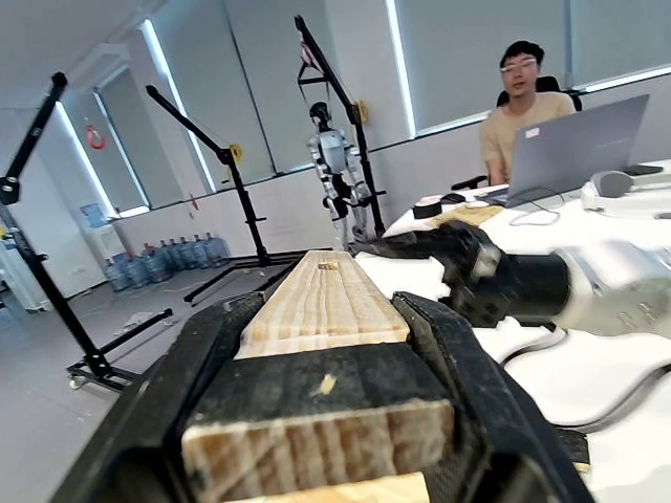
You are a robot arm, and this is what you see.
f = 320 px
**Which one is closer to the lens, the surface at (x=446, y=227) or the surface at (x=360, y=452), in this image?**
surface at (x=360, y=452)

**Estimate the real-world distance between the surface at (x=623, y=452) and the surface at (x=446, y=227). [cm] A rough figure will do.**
26

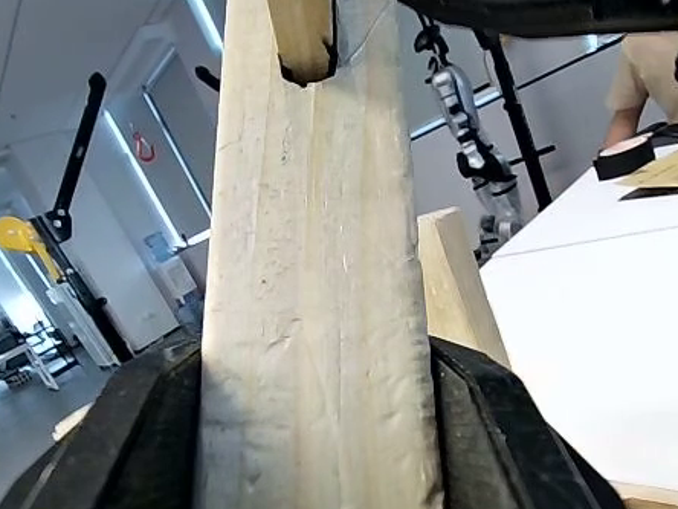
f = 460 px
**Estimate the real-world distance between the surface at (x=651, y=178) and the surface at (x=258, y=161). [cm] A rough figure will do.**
90

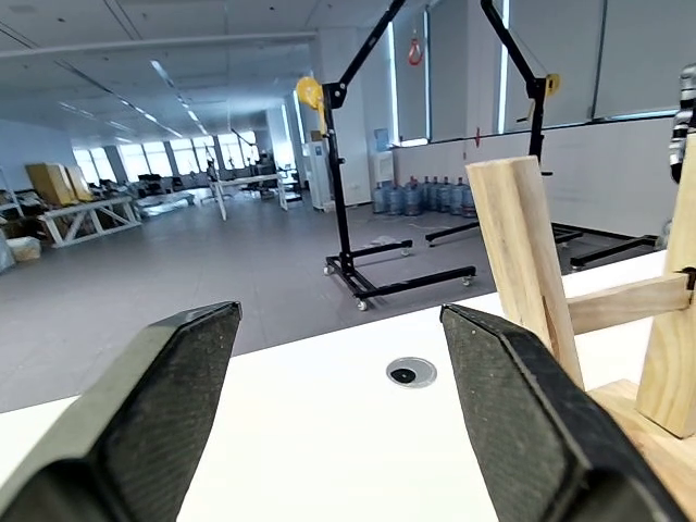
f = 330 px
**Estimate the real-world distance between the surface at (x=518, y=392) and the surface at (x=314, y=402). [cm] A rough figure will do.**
32

